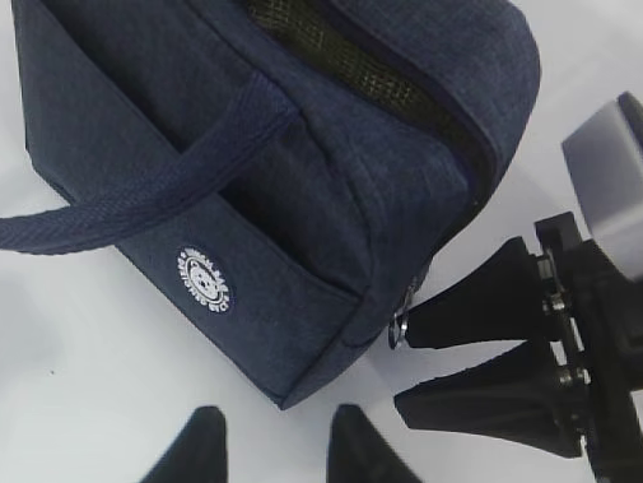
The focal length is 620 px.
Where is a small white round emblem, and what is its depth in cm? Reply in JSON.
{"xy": [204, 279], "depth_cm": 29.3}
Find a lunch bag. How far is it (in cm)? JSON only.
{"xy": [280, 156], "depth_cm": 19.9}
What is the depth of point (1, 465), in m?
0.313
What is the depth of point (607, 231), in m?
0.187
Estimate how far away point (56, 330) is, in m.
0.344
